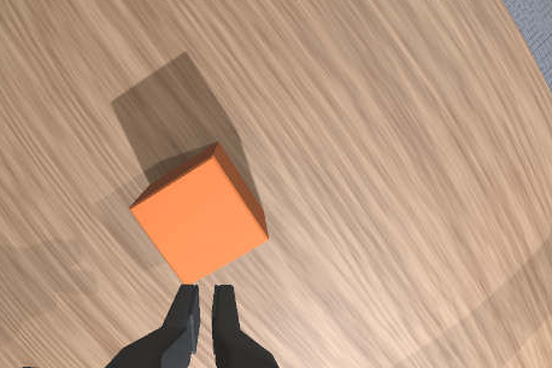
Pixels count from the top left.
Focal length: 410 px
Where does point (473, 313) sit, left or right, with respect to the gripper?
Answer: right
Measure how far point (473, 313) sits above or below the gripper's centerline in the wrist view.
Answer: down by 10 cm
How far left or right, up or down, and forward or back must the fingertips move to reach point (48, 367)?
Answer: left by 14 cm, down by 15 cm, forward by 12 cm
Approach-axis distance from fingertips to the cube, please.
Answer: roughly 8 cm
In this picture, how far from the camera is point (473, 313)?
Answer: roughly 25 cm
